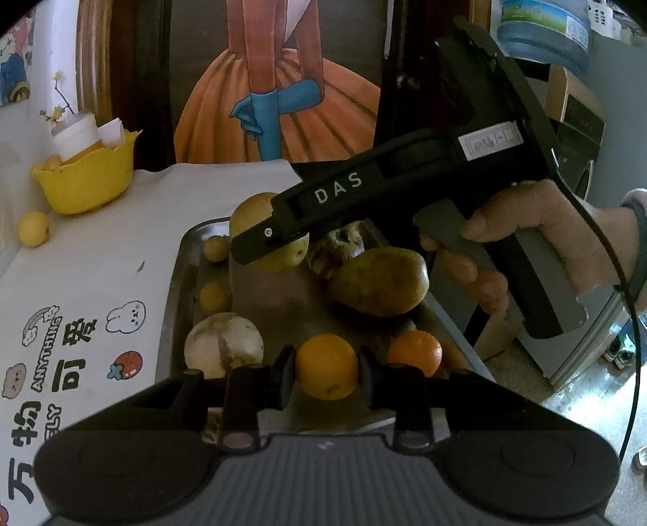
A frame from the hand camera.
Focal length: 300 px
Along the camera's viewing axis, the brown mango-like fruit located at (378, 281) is 20.0 cm out.
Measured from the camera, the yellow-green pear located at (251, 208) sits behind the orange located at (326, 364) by 7.0 cm.
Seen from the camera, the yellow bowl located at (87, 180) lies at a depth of 32.0 cm.
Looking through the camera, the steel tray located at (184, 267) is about 25.5 cm away.
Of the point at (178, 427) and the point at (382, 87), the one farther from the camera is the point at (382, 87).
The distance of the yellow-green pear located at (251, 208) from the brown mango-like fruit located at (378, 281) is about 9.9 cm.
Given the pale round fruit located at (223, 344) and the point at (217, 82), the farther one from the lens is the point at (217, 82).
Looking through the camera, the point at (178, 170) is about 50.5 cm away.
